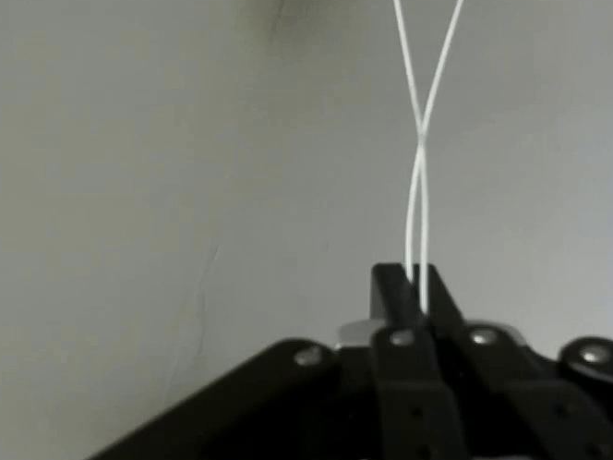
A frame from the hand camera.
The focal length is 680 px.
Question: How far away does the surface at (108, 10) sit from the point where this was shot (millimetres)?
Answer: The surface at (108, 10) lies at roughly 394 millimetres from the camera.

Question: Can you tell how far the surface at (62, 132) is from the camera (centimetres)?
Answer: Measured from the camera, the surface at (62, 132) is 37.0 centimetres away.

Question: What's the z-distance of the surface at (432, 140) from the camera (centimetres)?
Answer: The camera sees the surface at (432, 140) at a depth of 54.5 centimetres.

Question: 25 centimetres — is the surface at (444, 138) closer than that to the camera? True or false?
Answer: False.

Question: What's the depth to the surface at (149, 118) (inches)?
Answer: The range from the camera to the surface at (149, 118) is 17.7 inches.

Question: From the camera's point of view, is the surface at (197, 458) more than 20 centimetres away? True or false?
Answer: False.

